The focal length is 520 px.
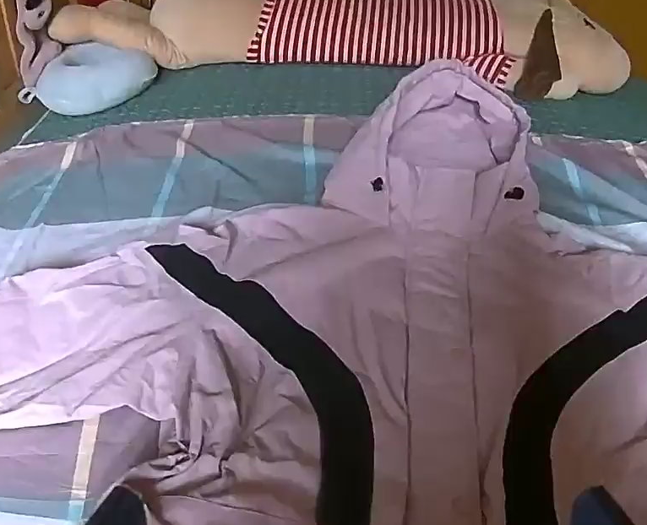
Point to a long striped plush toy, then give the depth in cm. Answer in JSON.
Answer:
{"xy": [373, 27], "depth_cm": 105.1}

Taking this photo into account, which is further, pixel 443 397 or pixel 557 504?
pixel 443 397

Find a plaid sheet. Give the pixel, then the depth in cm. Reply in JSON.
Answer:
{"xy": [19, 466], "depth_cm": 40.9}

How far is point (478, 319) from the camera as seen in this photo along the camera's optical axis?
523 mm

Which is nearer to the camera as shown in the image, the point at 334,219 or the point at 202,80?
the point at 334,219

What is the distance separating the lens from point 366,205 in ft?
2.042

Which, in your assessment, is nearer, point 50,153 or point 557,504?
point 557,504

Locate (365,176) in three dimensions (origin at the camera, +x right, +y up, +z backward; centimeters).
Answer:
(5.0, 10.6, -63.2)

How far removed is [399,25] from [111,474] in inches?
39.81

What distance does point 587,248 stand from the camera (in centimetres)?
61.4

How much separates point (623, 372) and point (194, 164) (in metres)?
0.650

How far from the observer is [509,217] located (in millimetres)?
604

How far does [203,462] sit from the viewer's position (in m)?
0.380

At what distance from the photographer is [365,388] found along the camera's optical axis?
0.459 m

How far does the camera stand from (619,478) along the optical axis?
1.199 feet

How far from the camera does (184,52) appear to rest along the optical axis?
1053mm

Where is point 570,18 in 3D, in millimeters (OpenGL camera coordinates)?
(531, 569, -981)

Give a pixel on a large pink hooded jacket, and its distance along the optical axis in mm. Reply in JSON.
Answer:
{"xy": [424, 398], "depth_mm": 450}

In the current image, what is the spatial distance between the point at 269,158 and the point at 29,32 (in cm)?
61.5

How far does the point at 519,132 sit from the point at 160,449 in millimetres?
628
